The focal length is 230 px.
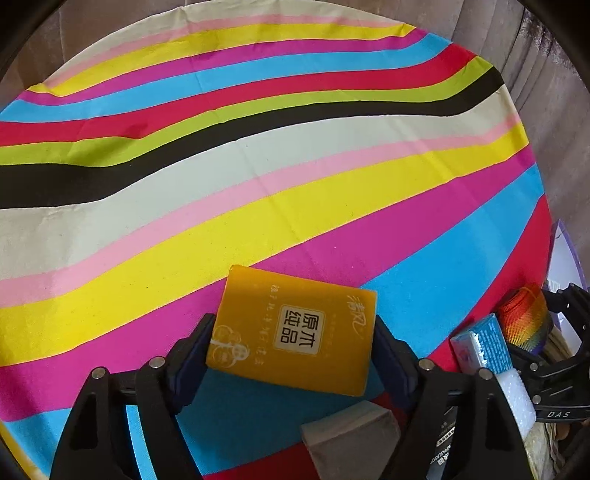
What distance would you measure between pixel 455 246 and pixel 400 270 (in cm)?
6.7

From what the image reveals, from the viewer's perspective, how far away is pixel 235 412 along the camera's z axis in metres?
0.099

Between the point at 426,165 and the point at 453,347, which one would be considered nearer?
the point at 453,347

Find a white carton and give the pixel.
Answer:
(350, 443)

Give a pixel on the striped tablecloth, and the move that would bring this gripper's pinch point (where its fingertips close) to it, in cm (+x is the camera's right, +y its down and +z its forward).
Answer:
(258, 177), offset (-2.6, -9.6, 4.0)

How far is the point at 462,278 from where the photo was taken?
0.142m

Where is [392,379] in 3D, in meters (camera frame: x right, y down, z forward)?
(0.040, 0.048, 0.073)

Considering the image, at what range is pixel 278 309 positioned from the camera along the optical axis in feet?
0.318

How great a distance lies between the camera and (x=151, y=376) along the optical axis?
0.202 ft

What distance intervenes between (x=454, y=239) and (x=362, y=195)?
90 mm

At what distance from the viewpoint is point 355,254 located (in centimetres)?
14.5

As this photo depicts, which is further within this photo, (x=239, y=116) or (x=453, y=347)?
(x=239, y=116)

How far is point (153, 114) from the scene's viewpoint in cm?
21.3

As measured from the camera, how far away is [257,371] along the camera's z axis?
8.5 cm

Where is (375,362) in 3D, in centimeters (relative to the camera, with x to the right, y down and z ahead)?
(3.9, 4.9, 9.1)

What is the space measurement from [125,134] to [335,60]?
1.221 ft

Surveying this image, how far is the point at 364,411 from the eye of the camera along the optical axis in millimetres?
90

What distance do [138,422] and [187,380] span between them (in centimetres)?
7.7

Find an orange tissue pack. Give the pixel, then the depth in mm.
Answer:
(295, 332), 93 mm

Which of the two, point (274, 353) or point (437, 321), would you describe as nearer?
point (274, 353)
